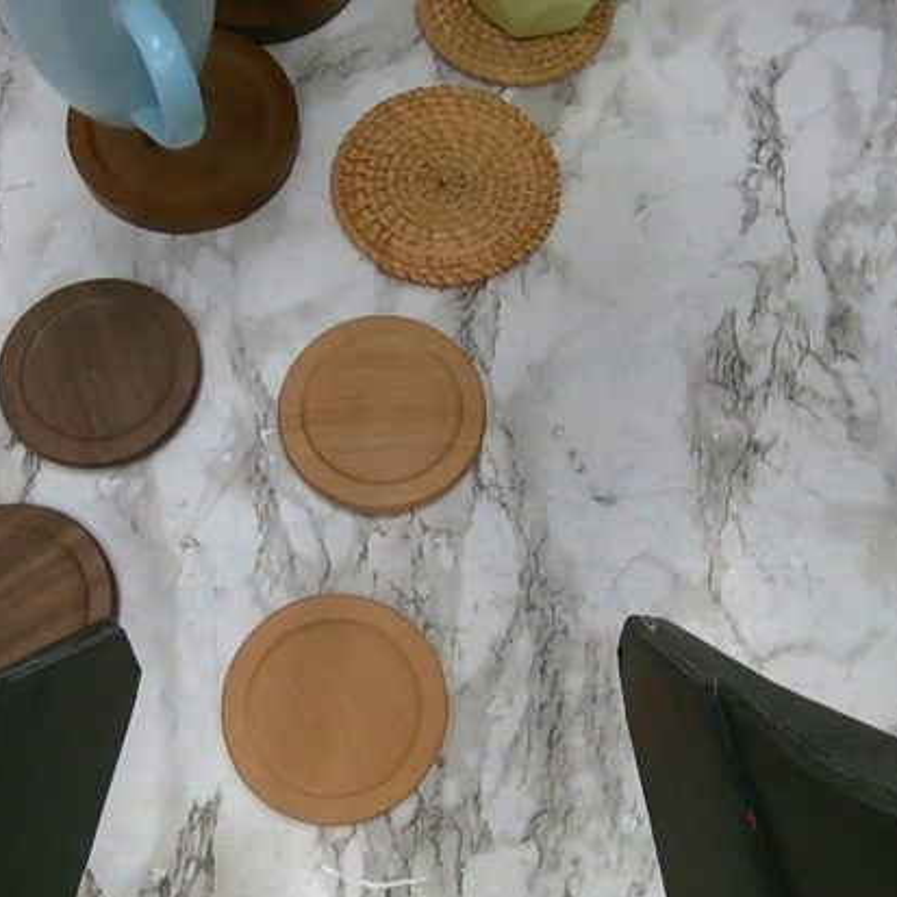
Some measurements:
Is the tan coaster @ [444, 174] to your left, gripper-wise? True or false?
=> False
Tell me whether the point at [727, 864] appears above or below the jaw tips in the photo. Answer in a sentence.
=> In the photo, the point at [727, 864] is below the jaw tips.
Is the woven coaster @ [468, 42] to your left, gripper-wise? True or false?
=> False
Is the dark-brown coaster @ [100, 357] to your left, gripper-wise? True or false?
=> True
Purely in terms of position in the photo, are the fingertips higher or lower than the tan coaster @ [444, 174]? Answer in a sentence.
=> In the photo, the fingertips appear lower than the tan coaster @ [444, 174].
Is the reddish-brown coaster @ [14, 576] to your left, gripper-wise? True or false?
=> True
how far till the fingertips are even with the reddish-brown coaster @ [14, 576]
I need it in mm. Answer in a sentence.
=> Depth-wise, along the approach, the reddish-brown coaster @ [14, 576] lies in front of the fingers by 131mm.
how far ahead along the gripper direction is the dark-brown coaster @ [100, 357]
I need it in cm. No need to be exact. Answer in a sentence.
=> The forward offset of the dark-brown coaster @ [100, 357] from the gripper's fingertips along the tool axis is 22cm.
